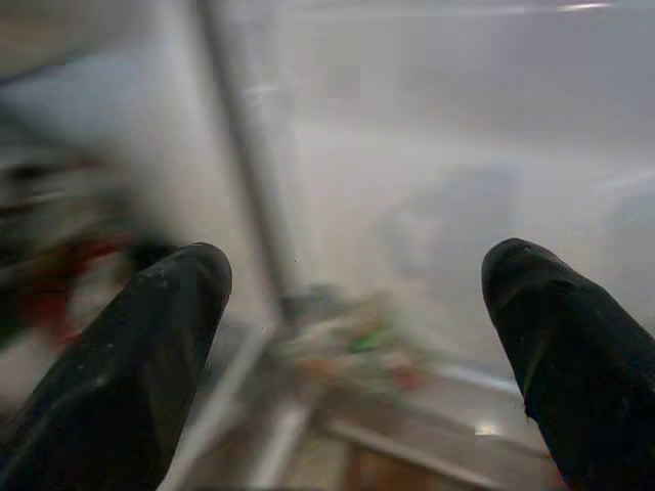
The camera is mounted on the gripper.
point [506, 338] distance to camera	9.2 centimeters
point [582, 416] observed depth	6.7 centimeters
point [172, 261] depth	8.3 centimeters
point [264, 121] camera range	38.6 centimeters
